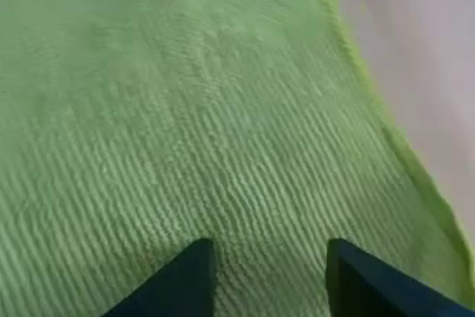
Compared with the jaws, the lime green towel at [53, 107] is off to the left.
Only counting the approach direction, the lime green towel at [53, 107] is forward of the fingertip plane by 22 mm.
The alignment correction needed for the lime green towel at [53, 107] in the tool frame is 55 mm to the left and 32 mm up.
